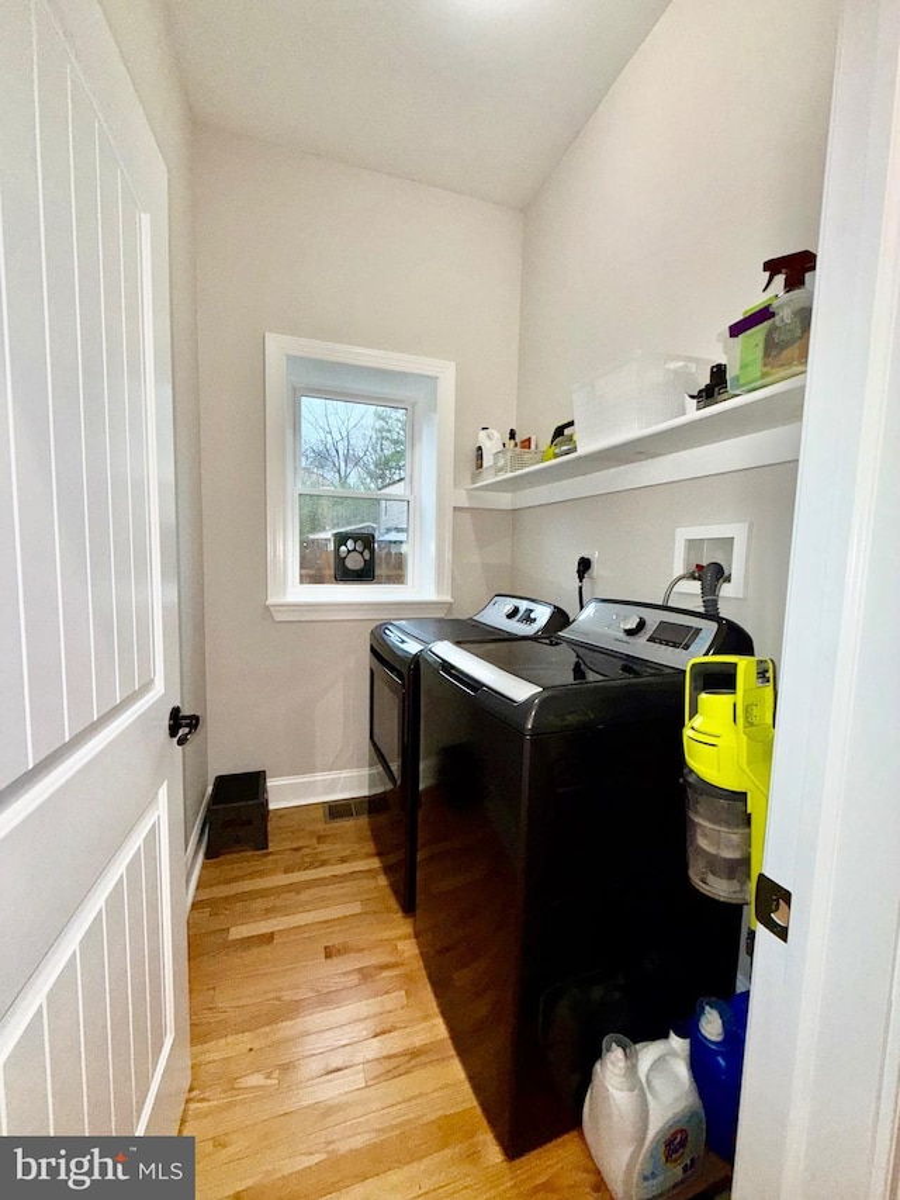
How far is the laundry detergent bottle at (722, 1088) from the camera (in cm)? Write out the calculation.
Opposite edges: (741, 991), (726, 1163)
Real size ≈ 34.1 cm
Apparent size = sqrt((741 - 726)^2 + (1163 - 991)^2) = 173 px
Focal length ≈ 460 px
Depth = focal length * real size / apparent size = 460 * 34.1 / 173 = 90.7 cm
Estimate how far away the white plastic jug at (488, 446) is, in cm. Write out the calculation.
Opposite edges: (489, 427), (483, 470)
Real size ≈ 21.1 cm
Apparent size = sqrt((489 - 483)^2 + (470 - 427)^2) = 43 px
Depth = focal length * real size / apparent size = 460 * 21.1 / 43 = 225.7 cm
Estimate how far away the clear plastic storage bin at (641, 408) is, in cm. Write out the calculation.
Opposite edges: (573, 421), (709, 366)
Real size ≈ 40.3 cm
Apparent size = sqrt((709 - 573)^2 + (421 - 366)^2) = 147 px
Depth = focal length * real size / apparent size = 460 * 40.3 / 147 = 126.1 cm
